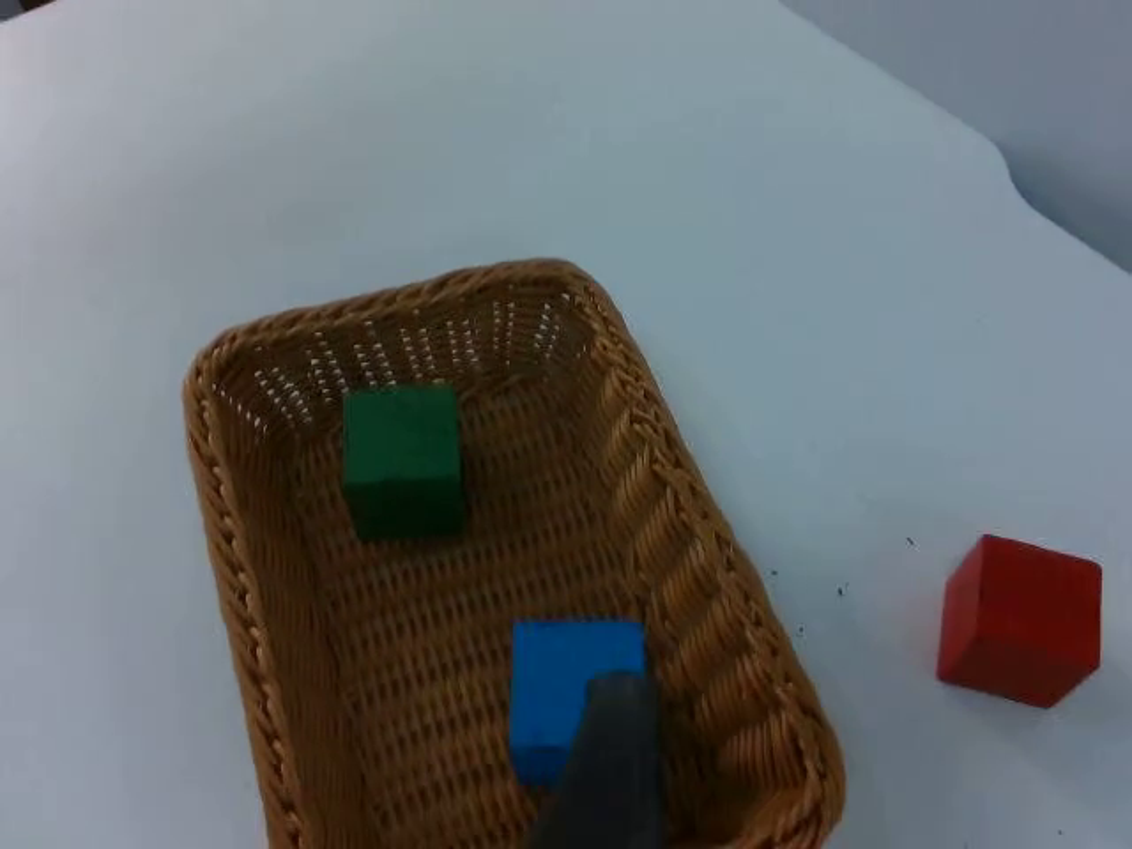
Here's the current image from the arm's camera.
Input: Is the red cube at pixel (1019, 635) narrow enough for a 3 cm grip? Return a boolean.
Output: False
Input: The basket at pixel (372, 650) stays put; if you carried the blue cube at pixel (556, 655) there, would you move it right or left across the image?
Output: Left
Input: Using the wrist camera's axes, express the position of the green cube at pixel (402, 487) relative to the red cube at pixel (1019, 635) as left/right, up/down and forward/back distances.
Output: Left: 24.7 cm / up: 5.8 cm / forward: 2.4 cm
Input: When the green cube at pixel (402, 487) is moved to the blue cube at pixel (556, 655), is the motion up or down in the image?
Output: Down
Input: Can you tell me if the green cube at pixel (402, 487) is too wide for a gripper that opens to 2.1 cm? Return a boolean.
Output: True
